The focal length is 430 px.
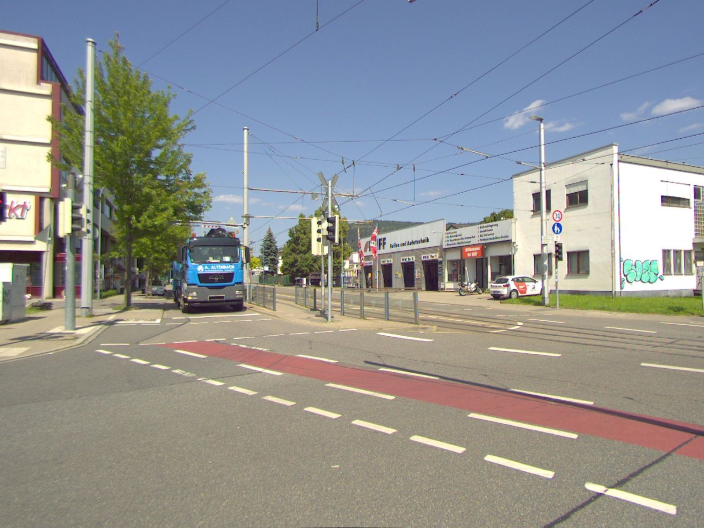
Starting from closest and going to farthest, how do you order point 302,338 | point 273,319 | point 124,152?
point 302,338
point 273,319
point 124,152

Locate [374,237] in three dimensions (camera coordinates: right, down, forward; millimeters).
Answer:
(2308, -2531, 43942)

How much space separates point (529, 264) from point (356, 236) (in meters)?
21.0

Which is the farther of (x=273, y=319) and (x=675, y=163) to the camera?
(x=675, y=163)

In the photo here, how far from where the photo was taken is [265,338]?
975 centimetres

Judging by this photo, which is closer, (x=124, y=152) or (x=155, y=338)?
(x=155, y=338)

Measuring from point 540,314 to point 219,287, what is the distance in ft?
41.4

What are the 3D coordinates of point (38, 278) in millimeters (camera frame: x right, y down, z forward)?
(-24436, 1094, 33767)

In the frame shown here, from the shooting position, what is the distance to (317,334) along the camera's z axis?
405 inches

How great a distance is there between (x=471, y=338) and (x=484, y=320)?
4.52 meters

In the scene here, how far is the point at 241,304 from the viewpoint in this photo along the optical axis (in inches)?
796

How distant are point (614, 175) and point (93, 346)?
91.2ft

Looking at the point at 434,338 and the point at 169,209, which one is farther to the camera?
the point at 169,209

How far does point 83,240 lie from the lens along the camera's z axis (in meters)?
14.8

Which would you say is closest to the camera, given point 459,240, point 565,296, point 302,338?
point 302,338

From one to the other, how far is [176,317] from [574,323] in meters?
12.6

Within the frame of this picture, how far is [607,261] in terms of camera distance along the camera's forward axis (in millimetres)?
25837

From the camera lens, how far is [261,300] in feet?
63.7

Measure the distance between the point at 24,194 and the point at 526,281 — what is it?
3579 centimetres

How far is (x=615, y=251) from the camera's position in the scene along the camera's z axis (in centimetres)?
2567

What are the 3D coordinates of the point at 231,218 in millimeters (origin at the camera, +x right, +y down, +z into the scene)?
(-6871, -2513, 24772)

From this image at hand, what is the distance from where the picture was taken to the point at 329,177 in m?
14.1

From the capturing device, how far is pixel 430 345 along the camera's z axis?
29.2 feet
